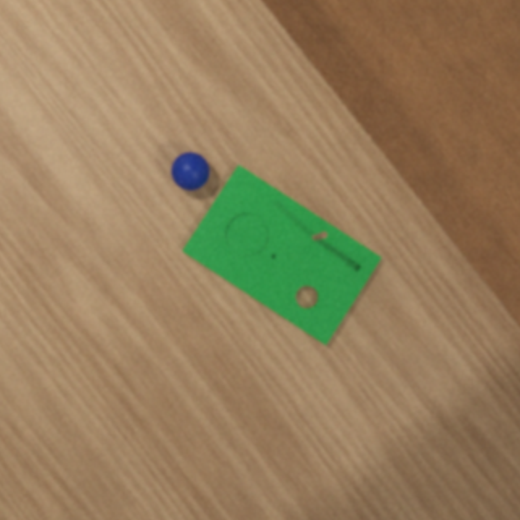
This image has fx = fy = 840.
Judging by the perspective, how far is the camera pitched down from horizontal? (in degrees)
86 degrees

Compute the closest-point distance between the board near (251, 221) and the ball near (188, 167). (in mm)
19 mm

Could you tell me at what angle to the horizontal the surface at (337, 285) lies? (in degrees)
0 degrees

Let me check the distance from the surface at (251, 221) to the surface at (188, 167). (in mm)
90 mm

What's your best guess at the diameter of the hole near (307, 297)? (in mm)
23 mm

